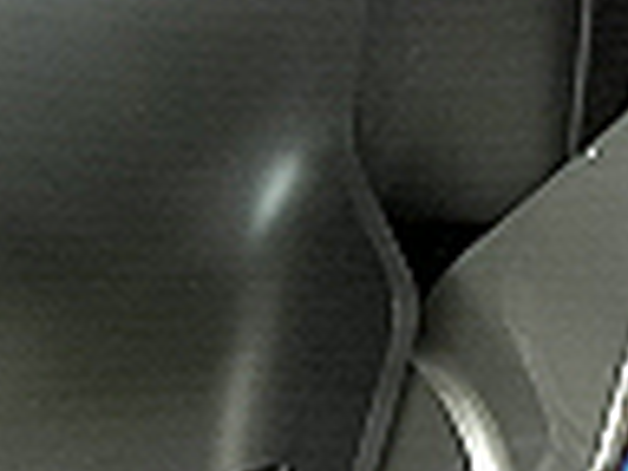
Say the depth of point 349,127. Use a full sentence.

The distance from the camera to point 349,127 is 0.208 m.

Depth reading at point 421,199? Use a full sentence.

Point 421,199 lies at roughly 0.274 m from the camera.

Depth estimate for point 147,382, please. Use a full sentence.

The estimated depth of point 147,382 from the camera is 0.183 m.

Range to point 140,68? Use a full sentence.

In this image, the depth of point 140,68 is roughly 0.163 m.

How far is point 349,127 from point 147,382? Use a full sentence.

Going straight from point 349,127 to point 147,382 covers 0.109 m.

